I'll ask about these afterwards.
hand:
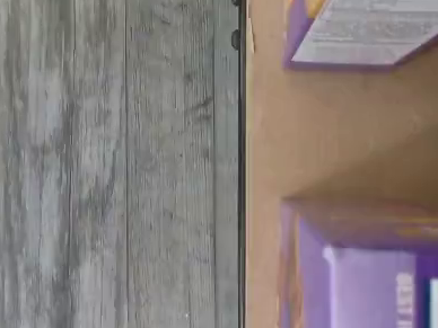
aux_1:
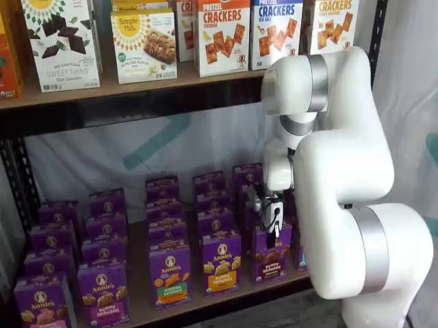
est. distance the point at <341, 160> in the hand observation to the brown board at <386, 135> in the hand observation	2.3cm
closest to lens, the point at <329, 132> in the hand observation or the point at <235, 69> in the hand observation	the point at <329, 132> in the hand observation
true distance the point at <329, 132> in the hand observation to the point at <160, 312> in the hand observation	14.2cm
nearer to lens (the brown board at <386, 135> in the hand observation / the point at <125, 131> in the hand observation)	the brown board at <386, 135> in the hand observation
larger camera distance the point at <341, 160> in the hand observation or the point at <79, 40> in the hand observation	the point at <79, 40> in the hand observation
